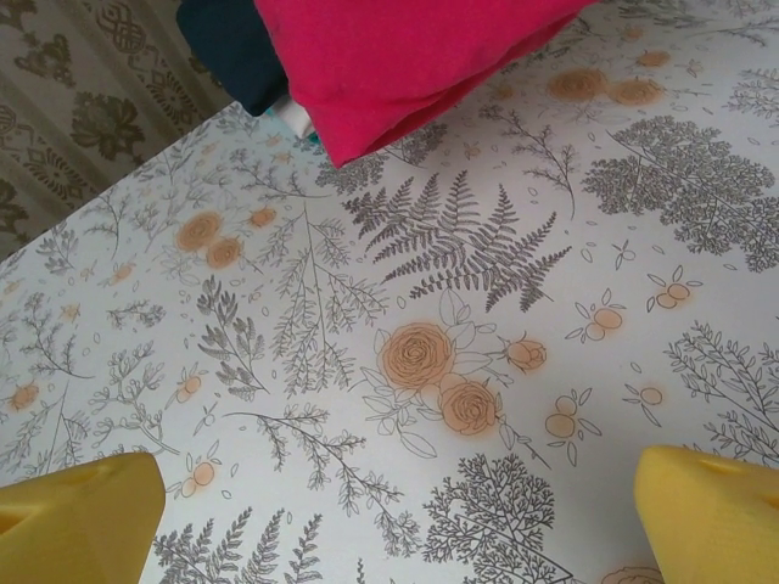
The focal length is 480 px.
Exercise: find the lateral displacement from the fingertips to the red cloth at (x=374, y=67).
To line the gripper up with the red cloth, it needs to move 0.8 cm left.

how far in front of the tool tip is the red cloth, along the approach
The along-axis distance from the fingertips to the red cloth works out to 16.9 cm.

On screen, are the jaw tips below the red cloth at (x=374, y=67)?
Yes.

